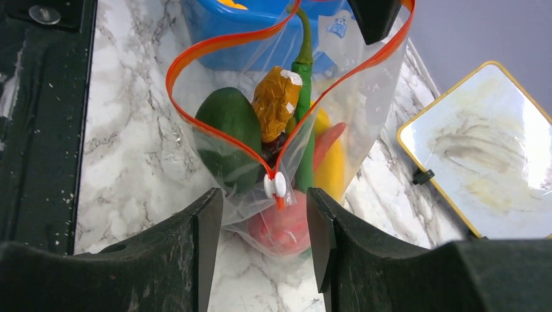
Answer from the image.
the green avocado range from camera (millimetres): 230
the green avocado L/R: left
